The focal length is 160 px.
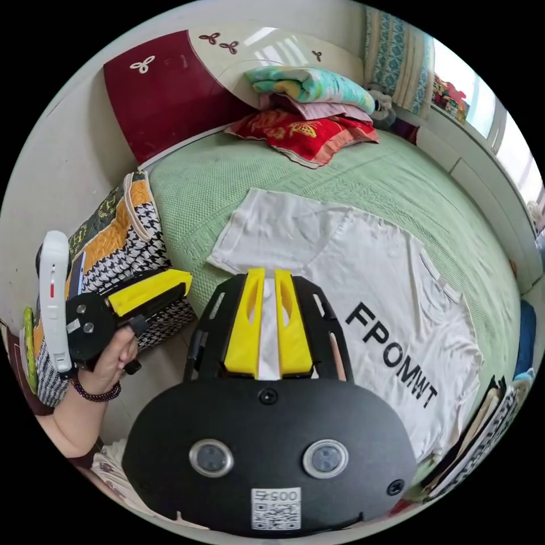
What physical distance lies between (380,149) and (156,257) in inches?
40.20

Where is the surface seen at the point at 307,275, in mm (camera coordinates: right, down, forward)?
(57, 0, 266)

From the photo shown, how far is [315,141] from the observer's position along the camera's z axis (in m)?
0.400

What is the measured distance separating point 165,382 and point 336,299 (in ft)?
2.930

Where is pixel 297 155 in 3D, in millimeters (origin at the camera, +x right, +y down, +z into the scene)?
(75, -385, 421)

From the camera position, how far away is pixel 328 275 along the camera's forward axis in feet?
0.869

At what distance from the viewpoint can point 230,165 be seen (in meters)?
0.402

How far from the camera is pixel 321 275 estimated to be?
26.5 centimetres

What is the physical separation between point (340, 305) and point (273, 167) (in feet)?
1.335

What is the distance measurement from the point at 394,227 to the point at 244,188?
14.68 inches

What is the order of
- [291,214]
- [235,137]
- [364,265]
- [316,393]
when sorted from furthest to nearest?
[235,137] → [291,214] → [364,265] → [316,393]

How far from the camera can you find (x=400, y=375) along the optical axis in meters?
0.194

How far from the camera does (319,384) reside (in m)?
0.048

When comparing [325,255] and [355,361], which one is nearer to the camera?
[355,361]

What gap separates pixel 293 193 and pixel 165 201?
340 mm

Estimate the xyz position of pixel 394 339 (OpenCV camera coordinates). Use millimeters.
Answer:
(213, 113, 219)

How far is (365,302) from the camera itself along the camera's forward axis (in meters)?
0.246

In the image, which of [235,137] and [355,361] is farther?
[235,137]

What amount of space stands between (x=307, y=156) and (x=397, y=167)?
43.1cm

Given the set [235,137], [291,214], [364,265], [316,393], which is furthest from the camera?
[235,137]

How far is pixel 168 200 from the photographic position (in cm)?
34.3

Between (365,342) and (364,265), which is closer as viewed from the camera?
(365,342)

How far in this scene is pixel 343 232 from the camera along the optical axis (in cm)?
28.9
